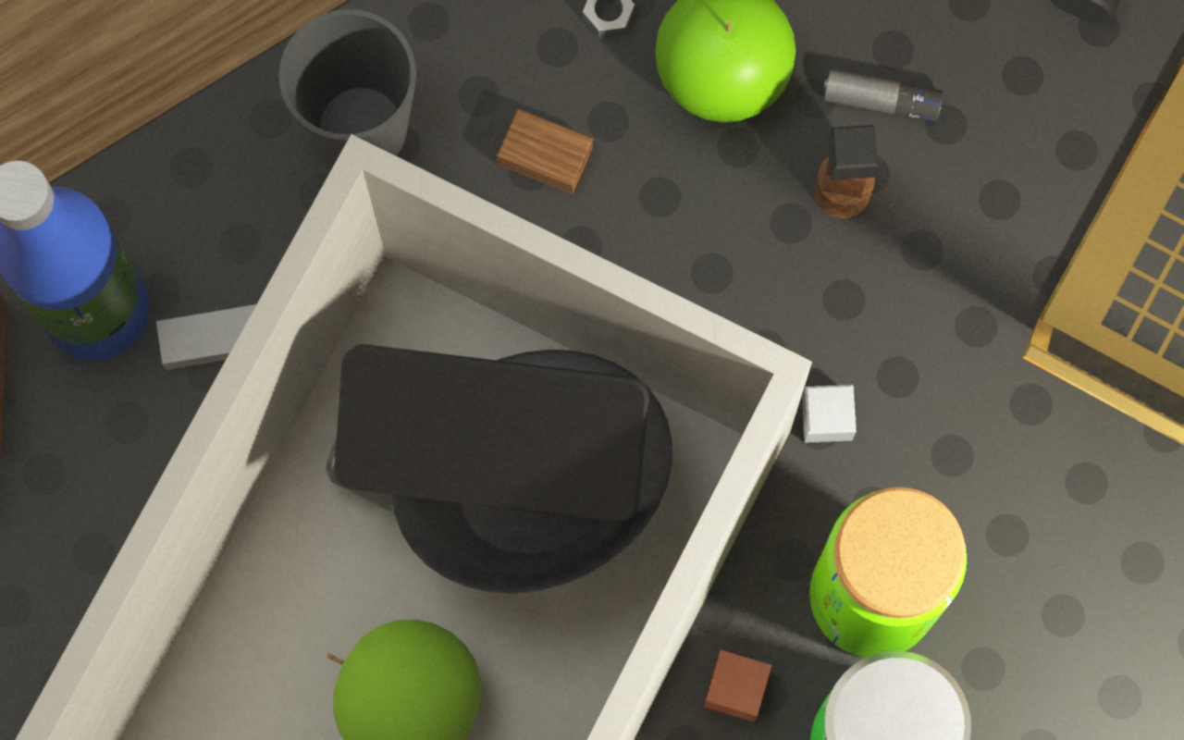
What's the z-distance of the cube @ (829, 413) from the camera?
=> About 5.3 feet
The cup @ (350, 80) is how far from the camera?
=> About 5.4 feet
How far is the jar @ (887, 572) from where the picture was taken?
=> About 4.8 feet
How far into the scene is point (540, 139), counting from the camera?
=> About 5.4 feet
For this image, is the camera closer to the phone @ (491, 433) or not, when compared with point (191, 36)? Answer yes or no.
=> Yes
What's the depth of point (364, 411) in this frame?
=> About 4.9 feet
